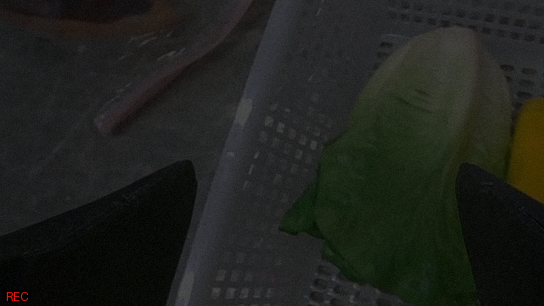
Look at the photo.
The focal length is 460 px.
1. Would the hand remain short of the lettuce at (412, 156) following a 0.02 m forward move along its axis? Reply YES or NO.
YES
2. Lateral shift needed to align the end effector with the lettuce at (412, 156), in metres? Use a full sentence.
Lining my fingers up with the lettuce at (412, 156) takes a sideways move of 0.040 m to the right.
